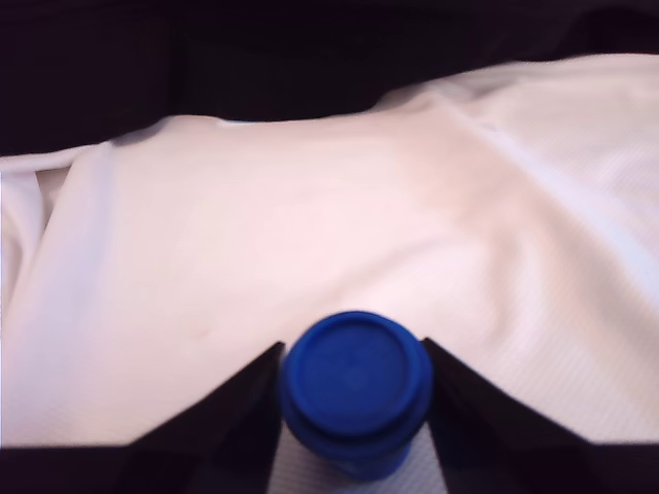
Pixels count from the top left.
Query: Pick the nearer of the spot at pixel (51, 147) and the spot at pixel (234, 402).
(a) the spot at pixel (51, 147)
(b) the spot at pixel (234, 402)
Result: b
Query: Would you say the spot at pixel (550, 59) or the spot at pixel (4, 166) is farther from the camera?
(a) the spot at pixel (550, 59)
(b) the spot at pixel (4, 166)
Result: a
Query: The spot at pixel (15, 182) or the spot at pixel (432, 51): which one is nearer the camera?
(a) the spot at pixel (432, 51)
(b) the spot at pixel (15, 182)
Result: b
Query: How far is the spot at pixel (550, 59) located from the spot at pixel (454, 456)?
(a) 73.3 cm
(b) 41.5 cm
(c) 13.3 cm
(d) 23.5 cm
Result: d
Query: Give me the depth of the spot at pixel (454, 456).
(a) 20.5 cm
(b) 42.2 cm
(c) 10.0 cm
(d) 4.9 cm
Result: c
Query: The spot at pixel (51, 147) is how far from the spot at pixel (432, 51)?
(a) 11.0 cm
(b) 6.5 cm
(c) 18.7 cm
(d) 31.5 cm
Result: c
Query: Say how far the spot at pixel (234, 402) is from the spot at pixel (4, 166).
(a) 17.6 cm
(b) 36.4 cm
(c) 8.5 cm
Result: a
